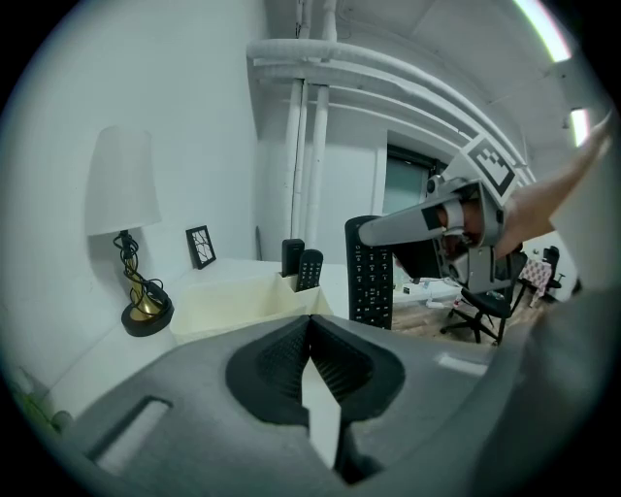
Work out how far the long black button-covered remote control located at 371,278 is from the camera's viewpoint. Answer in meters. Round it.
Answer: I'd say 0.14 meters.
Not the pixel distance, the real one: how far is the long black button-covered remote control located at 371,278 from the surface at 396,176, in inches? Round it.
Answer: Roughly 73 inches in a straight line.
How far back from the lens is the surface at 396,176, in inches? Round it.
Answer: Roughly 59 inches from the viewpoint.
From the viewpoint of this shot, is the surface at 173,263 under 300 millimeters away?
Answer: no
